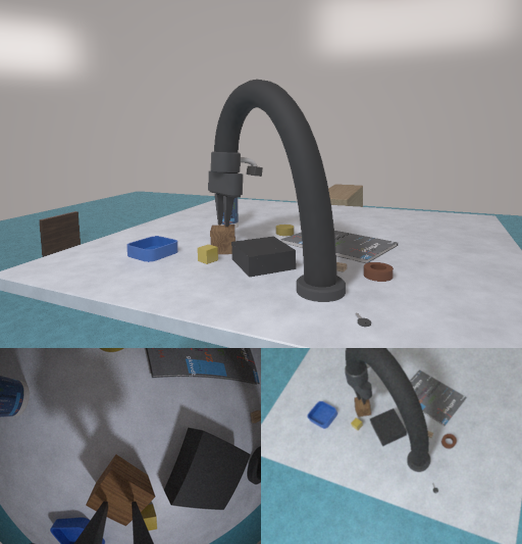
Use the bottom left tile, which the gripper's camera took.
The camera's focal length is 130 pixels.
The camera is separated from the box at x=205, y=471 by 14.9 centimetres.
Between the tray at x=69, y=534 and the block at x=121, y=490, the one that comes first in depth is the block.
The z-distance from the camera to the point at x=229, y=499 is 16.2 centimetres.
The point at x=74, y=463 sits 18.8 centimetres from the camera.
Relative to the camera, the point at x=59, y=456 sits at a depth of 18.5 centimetres.
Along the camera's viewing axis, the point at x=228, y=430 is 18.2 centimetres out.
